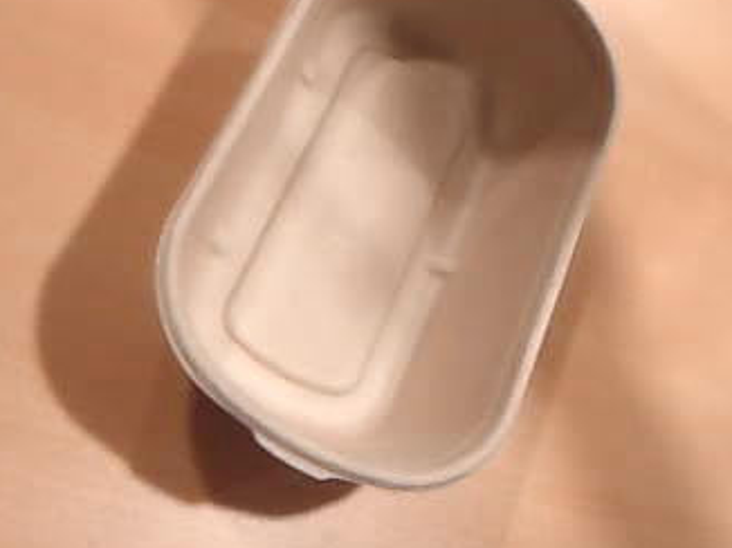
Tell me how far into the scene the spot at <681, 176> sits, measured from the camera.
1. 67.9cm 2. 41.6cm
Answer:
2
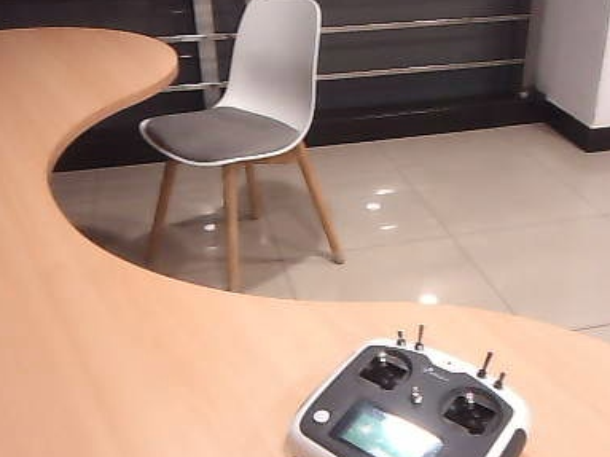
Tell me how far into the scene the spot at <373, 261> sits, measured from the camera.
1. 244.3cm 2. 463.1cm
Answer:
1
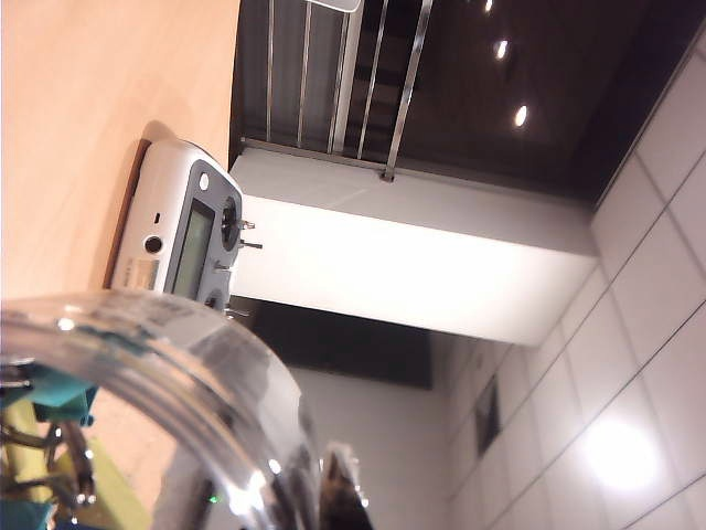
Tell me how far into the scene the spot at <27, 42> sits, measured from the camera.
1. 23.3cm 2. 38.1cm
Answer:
1
